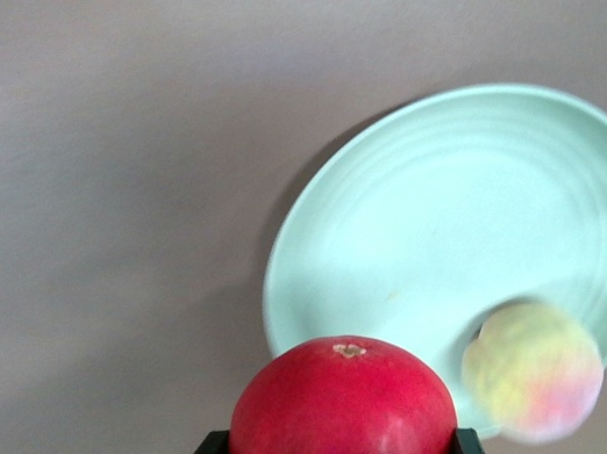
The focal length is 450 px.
Tell me which of the green plate and the apple sits nearer to the lens.
Answer: That's the apple.
12 centimeters: is the peach wider than that?
Answer: No.
What's the camera depth reading for the peach?
Answer: It's 23.4 centimeters away.
